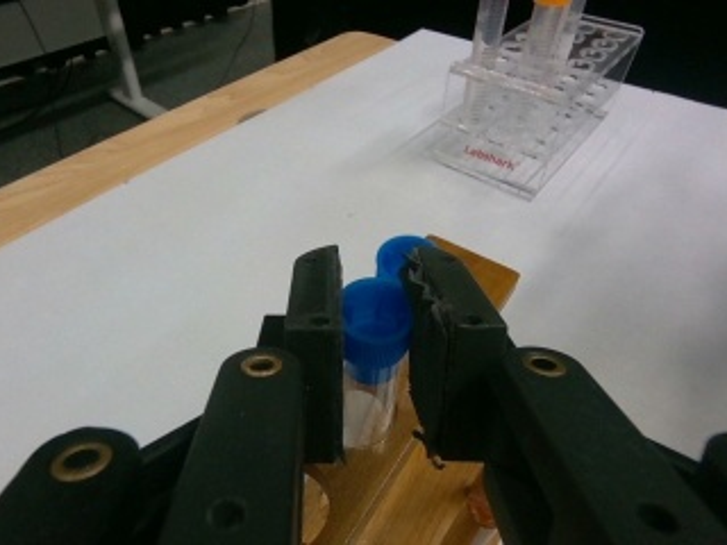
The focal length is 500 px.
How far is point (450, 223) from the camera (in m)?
0.318
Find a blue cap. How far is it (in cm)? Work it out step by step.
Location: (375, 298)
Edges: (377, 278), (377, 382)
Apparent size = 382 - 278 = 104 px
Real size ≈ 2.0 cm
Distance from the camera = focal length × real size / apparent size = 500 × 2.0 / 104 = 9.6 cm
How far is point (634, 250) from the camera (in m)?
0.301
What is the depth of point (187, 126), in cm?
44.7
